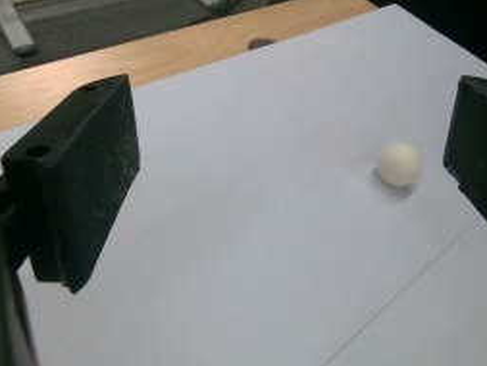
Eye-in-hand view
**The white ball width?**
4 cm

